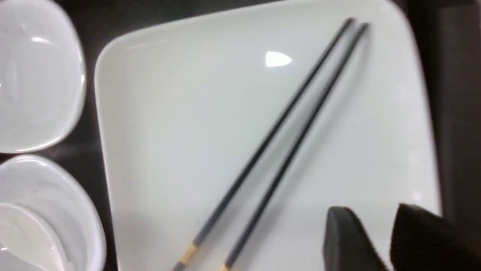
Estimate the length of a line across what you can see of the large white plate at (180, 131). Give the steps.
Real size ≈ 24.8 cm
Opposite edges: (104, 161), (430, 124)
Size in the image = √((430 − 104)² + (161 − 124)²) = 328 px
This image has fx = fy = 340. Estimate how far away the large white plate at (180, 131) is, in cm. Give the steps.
Depth = focal length × real size ÷ size in the image = 340 × 24.8 ÷ 328 = 25.7 cm
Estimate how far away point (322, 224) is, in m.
0.257
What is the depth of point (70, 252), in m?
0.286
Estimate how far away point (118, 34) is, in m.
0.284
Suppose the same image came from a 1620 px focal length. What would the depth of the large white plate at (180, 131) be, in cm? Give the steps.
Depth = focal length × real size ÷ size in the image = 1620 × 24.8 ÷ 328 = 122.5 cm
